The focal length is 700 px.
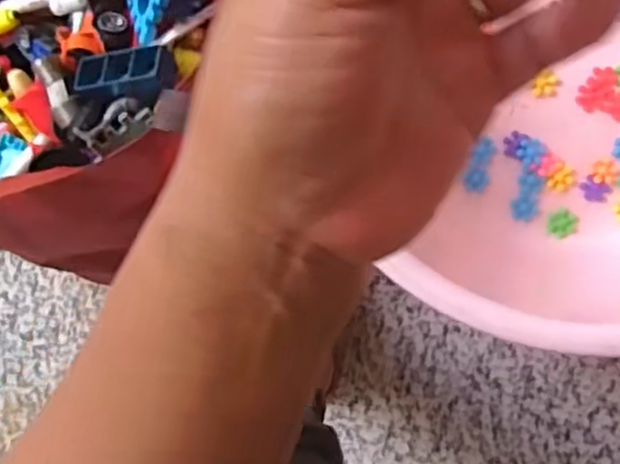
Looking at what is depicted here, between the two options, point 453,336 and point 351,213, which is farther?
point 453,336

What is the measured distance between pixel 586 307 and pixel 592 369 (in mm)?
61

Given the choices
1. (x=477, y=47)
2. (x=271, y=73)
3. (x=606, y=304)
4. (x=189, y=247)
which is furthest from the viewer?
(x=606, y=304)

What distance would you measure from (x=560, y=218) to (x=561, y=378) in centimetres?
16.0

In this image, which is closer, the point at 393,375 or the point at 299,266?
the point at 299,266

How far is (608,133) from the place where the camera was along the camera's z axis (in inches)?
24.61

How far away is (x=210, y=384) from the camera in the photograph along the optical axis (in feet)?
0.594

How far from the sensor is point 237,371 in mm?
181

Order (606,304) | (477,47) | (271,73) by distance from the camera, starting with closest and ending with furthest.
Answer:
(271,73) < (477,47) < (606,304)

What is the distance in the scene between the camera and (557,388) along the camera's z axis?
669 mm

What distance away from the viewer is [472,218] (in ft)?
2.152

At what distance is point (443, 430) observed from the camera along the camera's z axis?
700mm

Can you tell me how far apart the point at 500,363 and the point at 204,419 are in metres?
0.543

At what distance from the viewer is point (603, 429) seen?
0.663 metres

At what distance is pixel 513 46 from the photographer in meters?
0.194

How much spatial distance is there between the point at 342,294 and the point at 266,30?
7.2 cm

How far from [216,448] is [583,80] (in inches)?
21.83

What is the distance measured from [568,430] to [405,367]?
17.4 centimetres

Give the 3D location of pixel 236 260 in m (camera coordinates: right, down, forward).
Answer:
(-0.017, 0.007, 0.167)

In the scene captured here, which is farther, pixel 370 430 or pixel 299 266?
pixel 370 430

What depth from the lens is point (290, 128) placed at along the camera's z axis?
146 mm

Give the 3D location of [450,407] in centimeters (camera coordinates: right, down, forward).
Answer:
(14.3, 17.9, 69.5)

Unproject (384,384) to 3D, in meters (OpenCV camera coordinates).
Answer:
(0.077, 0.158, 0.711)
